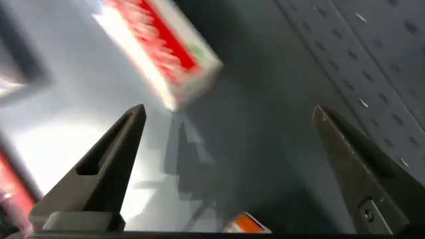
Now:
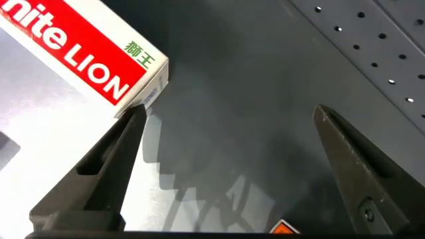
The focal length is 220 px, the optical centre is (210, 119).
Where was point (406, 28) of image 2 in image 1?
[385, 74]
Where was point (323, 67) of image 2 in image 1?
[311, 93]
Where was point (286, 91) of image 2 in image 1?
[273, 103]
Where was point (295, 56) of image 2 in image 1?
[288, 76]
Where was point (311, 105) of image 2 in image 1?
[293, 121]
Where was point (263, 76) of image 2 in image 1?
[256, 84]
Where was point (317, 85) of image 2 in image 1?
[303, 106]
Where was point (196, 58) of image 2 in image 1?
hidden
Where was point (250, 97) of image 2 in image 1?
[240, 99]
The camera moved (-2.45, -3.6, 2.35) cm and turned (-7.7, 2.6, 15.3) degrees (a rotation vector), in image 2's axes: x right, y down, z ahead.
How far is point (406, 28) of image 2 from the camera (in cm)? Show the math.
Match in image 1: (385, 74)
Lens distortion: small
With the camera's turn undone = (385, 74) rotated by (7.7, -2.6, -15.3) degrees = (356, 0)
Parallax in x = 356 - 406 = -50 px
Pixels from centre = 356 - 210 = 146 px
Depth = (focal length * move right - pixels from centre * move ahead) / parallax = (220 * (-2.45) - 146 * 2.35) / (-50) = (-539 - 343.1) / (-50) = -882.1 / (-50) = 17.6 cm
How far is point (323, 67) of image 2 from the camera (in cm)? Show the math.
Match in image 1: (311, 93)
Lens distortion: small
With the camera's turn undone = (311, 93) rotated by (7.7, -2.6, -15.3) degrees = (288, 38)
Parallax in x = 288 - 323 = -35 px
Pixels from centre = 288 - 210 = 78 px
Depth = (focal length * move right - pixels from centre * move ahead) / parallax = (220 * (-2.45) - 78 * 2.35) / (-35) = (-539 - 183.3) / (-35) = -722.3 / (-35) = 20.6 cm
